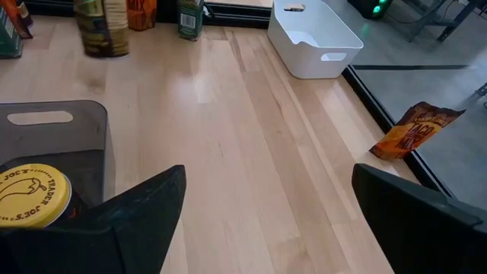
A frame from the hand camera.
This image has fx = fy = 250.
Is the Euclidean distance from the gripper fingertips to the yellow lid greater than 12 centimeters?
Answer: yes
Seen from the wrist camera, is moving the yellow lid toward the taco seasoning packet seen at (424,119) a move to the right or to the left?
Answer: right
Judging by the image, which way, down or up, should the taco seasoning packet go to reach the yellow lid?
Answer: down
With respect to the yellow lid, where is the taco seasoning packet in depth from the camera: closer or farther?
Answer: farther
